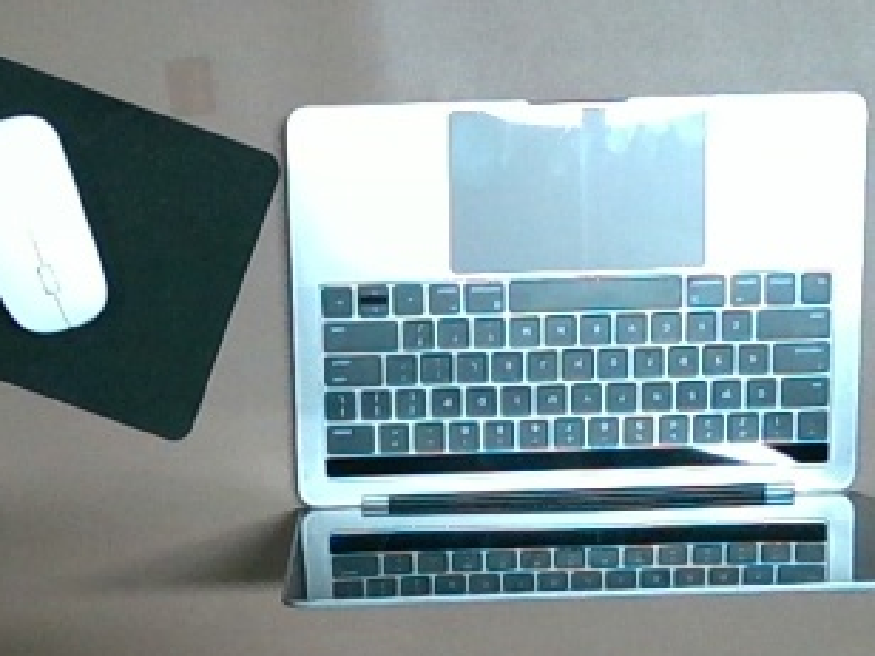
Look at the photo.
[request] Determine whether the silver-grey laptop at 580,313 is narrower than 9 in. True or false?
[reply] False.
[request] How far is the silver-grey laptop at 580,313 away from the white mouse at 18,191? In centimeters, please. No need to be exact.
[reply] 30 cm.
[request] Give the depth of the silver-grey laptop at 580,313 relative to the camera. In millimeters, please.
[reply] 584 mm.
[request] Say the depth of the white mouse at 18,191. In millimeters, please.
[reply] 562 mm.
